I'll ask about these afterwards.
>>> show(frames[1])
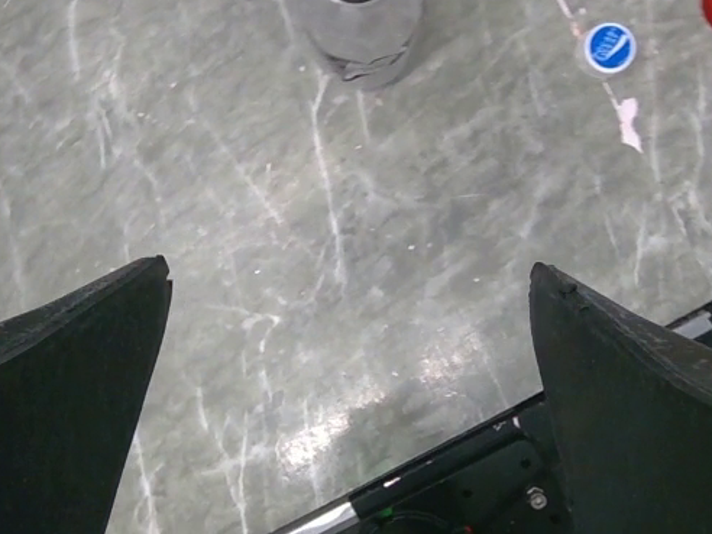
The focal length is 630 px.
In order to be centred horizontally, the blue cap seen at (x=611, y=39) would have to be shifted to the left.
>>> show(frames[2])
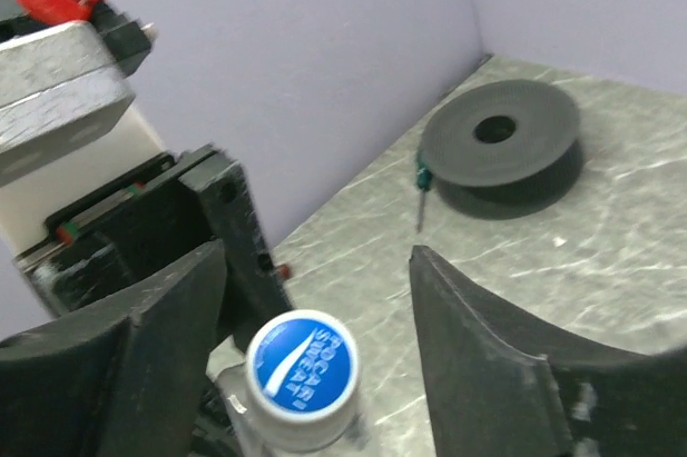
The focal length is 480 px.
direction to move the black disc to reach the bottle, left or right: left
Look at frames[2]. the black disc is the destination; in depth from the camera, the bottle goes farther
